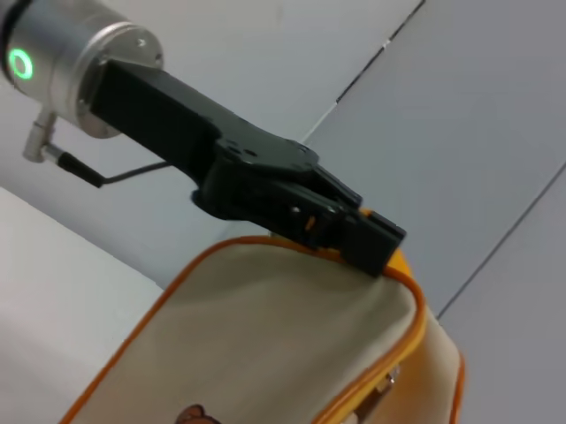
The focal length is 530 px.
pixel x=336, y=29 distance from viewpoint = 82.6 centimeters
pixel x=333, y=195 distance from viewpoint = 22.9 centimeters
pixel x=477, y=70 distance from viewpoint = 70.8 centimeters
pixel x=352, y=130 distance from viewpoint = 81.4 centimeters
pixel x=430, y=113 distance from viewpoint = 72.4 centimeters
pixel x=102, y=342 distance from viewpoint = 51.1 centimeters
